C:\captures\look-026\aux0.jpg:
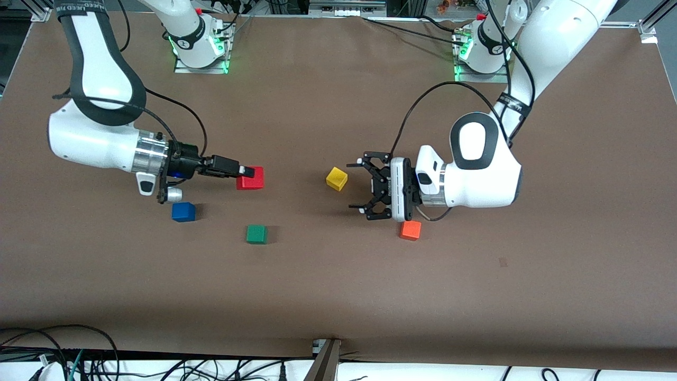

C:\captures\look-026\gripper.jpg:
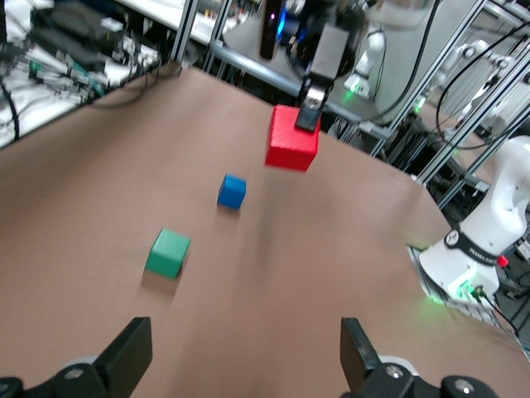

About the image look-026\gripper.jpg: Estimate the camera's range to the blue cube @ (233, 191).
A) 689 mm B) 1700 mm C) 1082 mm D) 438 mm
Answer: A
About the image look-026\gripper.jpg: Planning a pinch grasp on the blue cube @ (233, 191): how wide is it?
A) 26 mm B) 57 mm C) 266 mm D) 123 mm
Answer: B
